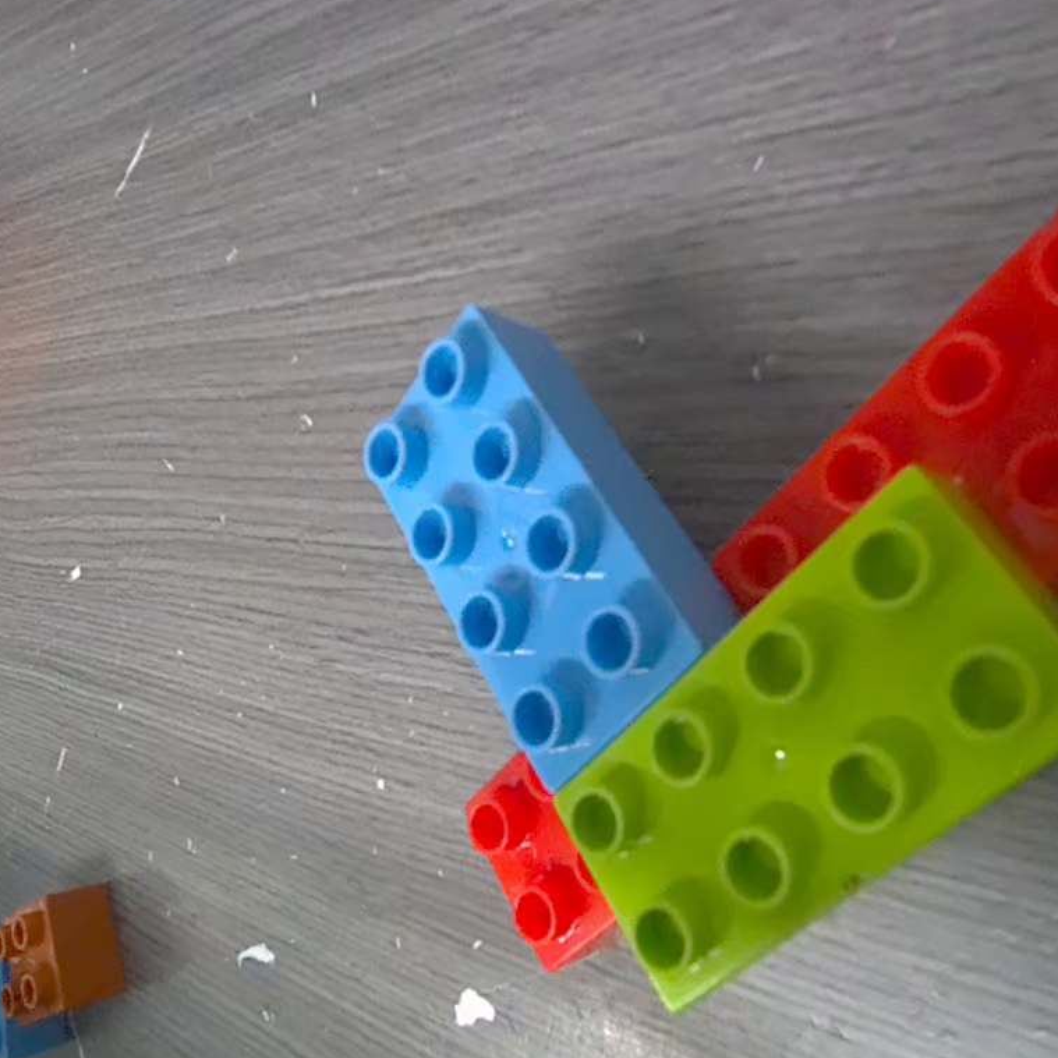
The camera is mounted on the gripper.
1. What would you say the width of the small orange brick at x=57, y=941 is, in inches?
Around 1.4 inches across.
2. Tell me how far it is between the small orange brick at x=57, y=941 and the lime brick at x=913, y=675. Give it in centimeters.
Around 26.9 centimeters, point to point.
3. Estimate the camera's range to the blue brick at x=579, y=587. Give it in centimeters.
It's 13.1 centimeters away.
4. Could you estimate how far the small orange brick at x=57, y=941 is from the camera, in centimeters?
28.0 centimeters or so.
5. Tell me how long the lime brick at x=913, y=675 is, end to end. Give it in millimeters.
I'd say 63 millimeters.
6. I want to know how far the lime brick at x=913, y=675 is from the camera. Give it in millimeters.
101 millimeters.
